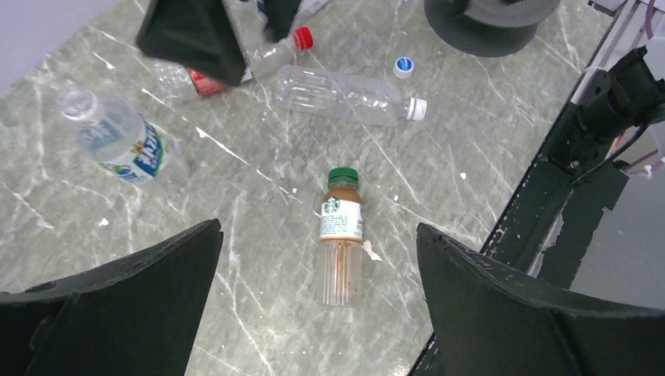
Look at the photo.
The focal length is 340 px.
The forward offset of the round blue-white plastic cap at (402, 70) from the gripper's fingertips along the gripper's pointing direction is 0.401 metres.
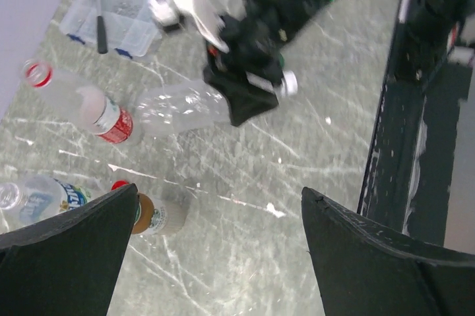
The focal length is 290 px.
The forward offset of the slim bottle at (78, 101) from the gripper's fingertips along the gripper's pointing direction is 0.212 metres.
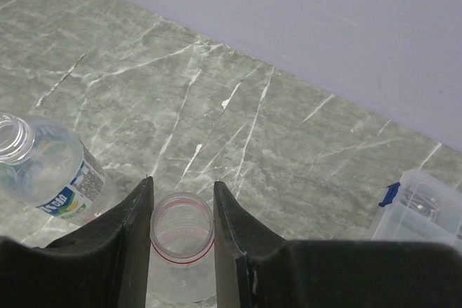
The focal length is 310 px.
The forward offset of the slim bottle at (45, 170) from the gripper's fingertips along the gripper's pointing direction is 0.047 metres.
